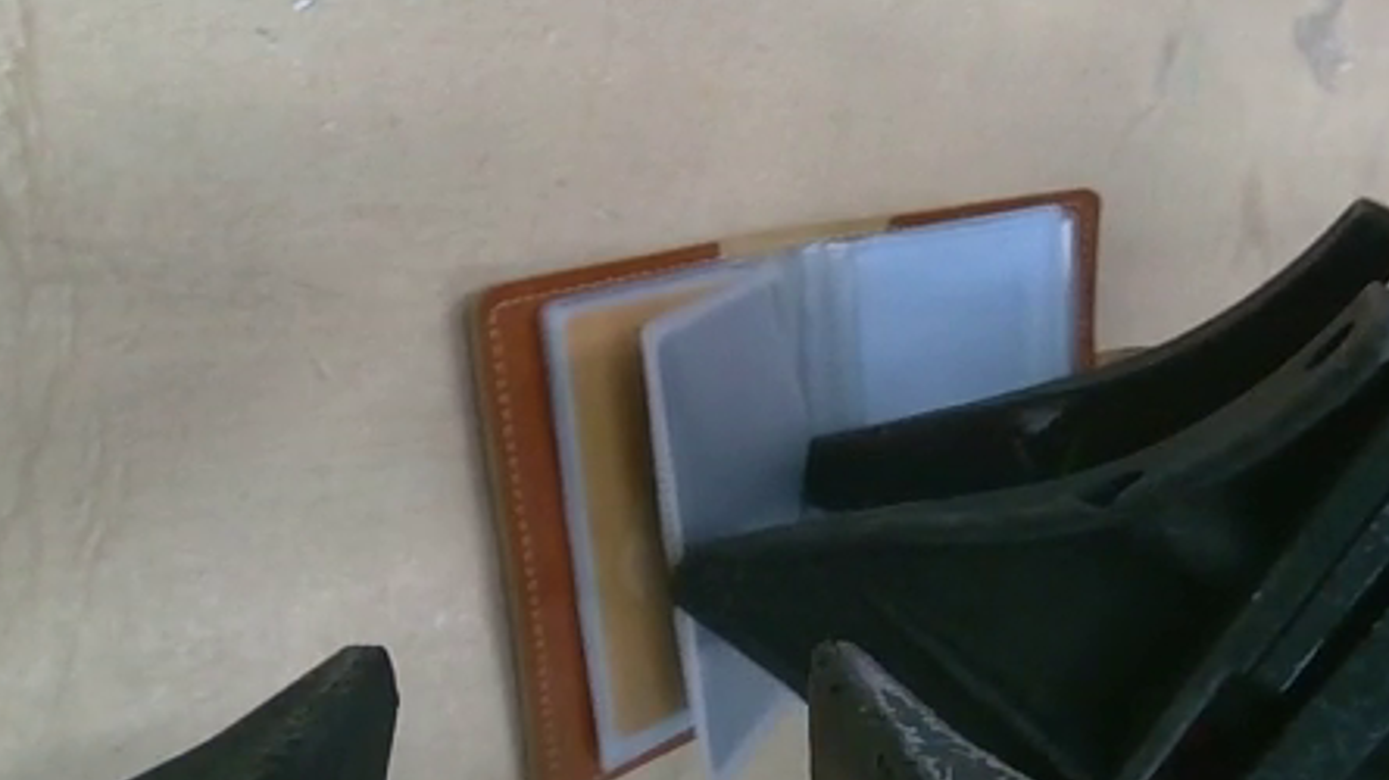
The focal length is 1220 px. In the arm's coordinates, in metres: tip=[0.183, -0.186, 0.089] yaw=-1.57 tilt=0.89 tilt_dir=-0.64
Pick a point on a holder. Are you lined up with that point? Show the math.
Holder: at (510, 519)
Going straight down, the gripper lands at: (345, 551)
Gap right in the picture ~ 0.029 m
Gap up in the picture ~ 0.003 m
Picture right, in the arm's axes = (cos(yaw), sin(yaw)) = (cos(-1.57), sin(-1.57)) = (0.001, -1.000)
Picture up, in the arm's axes = (-sin(yaw), cos(yaw)) = (1.000, 0.001)
Move = gap right * picture right + gap up * picture up = 0.029 * (0.001, -1.000) + 0.003 * (1.000, 0.001) = (0.003, -0.029) m
Goal = tip + move = (0.183, -0.186) + (0.003, -0.029) = (0.186, -0.215) m
Distance to move = sqrt(0.003**2 + (-0.029)**2) = 0.029 m
Lined up (within 0.02 m)? 0.029 >= 0.02, so no
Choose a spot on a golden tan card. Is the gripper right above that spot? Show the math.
Golden tan card: at (628, 547)
Going straight down, the gripper lands at: (345, 551)
Gap right in the picture ~ 0.054 m
Gap up in the picture ~ -0.005 m
Picture right, in the arm's axes = (cos(yaw), sin(yaw)) = (cos(-1.57), sin(-1.57)) = (0.001, -1.000)
Picture up, in the arm's axes = (-sin(yaw), cos(yaw)) = (1.000, 0.001)
Move = gap right * picture right + gap up * picture up = 0.054 * (0.001, -1.000) + (-0.005) * (1.000, 0.001) = (-0.005, -0.054) m
Goal = tip + move = (0.183, -0.186) + (-0.005, -0.054) = (0.178, -0.240) m
Distance to move = sqrt((-0.005)**2 + (-0.054)**2) = 0.054 m
Lined up (within 0.02 m)? 0.054 >= 0.02, so no
